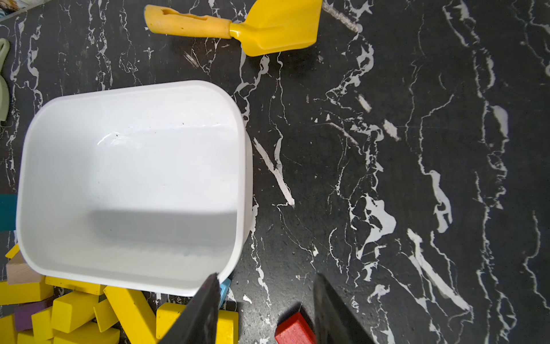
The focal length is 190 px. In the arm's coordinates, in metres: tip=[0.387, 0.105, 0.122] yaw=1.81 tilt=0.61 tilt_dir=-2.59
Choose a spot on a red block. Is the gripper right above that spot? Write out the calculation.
Red block: at (293, 332)
Where the gripper would land: (290, 238)
Error right in the image ≈ 0.004 m
Error up in the image ≈ -0.076 m
Image right, in the arm's axes = (cos(yaw), sin(yaw)) = (cos(1.81), sin(1.81)) = (-0.237, 0.972)
Image up, in the arm's axes = (-sin(yaw), cos(yaw)) = (-0.972, -0.237)
Move = error right * image right + error up * image up = 0.004 * (-0.237, 0.972) + (-0.076) * (-0.972, -0.237) = (0.073, 0.022) m
New position = tip + move = (0.387, 0.105) + (0.073, 0.022) = (0.460, 0.127) m
Length of the move = sqrt(0.073^2 + 0.022^2) = 0.076 m
Lined up (within 0.02 m)? 0.076 >= 0.02, so no
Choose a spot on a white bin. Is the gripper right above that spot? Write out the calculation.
White bin: at (134, 199)
Where the gripper would land: (290, 238)
Error right in the image ≈ -0.191 m
Error up in the image ≈ 0.036 m
Image right, in the arm's axes = (cos(yaw), sin(yaw)) = (cos(1.81), sin(1.81)) = (-0.237, 0.972)
Image up, in the arm's axes = (-sin(yaw), cos(yaw)) = (-0.972, -0.237)
Move = error right * image right + error up * image up = -0.191 * (-0.237, 0.972) + 0.036 * (-0.972, -0.237) = (0.010, -0.194) m
New position = tip + move = (0.387, 0.105) + (0.010, -0.194) = (0.397, -0.089) m
Length of the move = sqrt(0.010^2 + (-0.194)^2) = 0.194 m
Lined up (within 0.02 m)? 0.194 >= 0.02, so no
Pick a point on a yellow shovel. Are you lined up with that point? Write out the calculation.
Yellow shovel: at (279, 26)
Where the gripper would land: (290, 238)
Error right in the image ≈ -0.007 m
Error up in the image ≈ 0.211 m
Image right, in the arm's axes = (cos(yaw), sin(yaw)) = (cos(1.81), sin(1.81)) = (-0.237, 0.972)
Image up, in the arm's axes = (-sin(yaw), cos(yaw)) = (-0.972, -0.237)
Move = error right * image right + error up * image up = -0.007 * (-0.237, 0.972) + 0.211 * (-0.972, -0.237) = (-0.203, -0.057) m
New position = tip + move = (0.387, 0.105) + (-0.203, -0.057) = (0.184, 0.048) m
Length of the move = sqrt((-0.203)^2 + (-0.057)^2) = 0.211 m
Lined up (within 0.02 m)? 0.211 >= 0.02, so no
